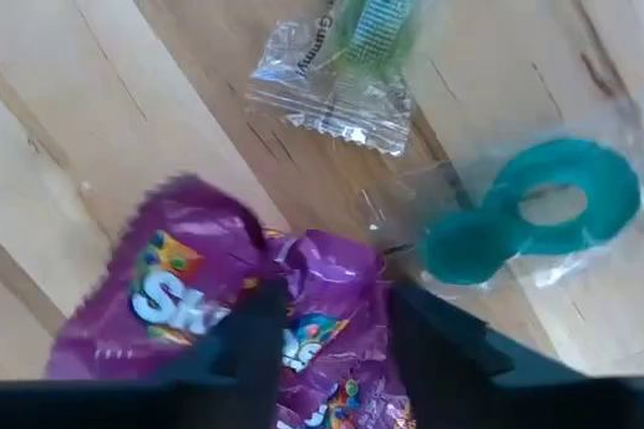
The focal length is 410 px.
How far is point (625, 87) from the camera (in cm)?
8.5
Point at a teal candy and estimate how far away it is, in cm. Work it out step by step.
Pixel: (477, 237)
Edges: (512, 161), (542, 255)
Size in the image = sqrt((542 - 512)**2 + (255 - 161)**2) = 99 px
True size ~ 2.3 cm
Depth = focal length * true size / size in the image = 410 * 2.3 / 99 = 9.5 cm
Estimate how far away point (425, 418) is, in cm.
8.1
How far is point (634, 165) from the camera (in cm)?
9.0
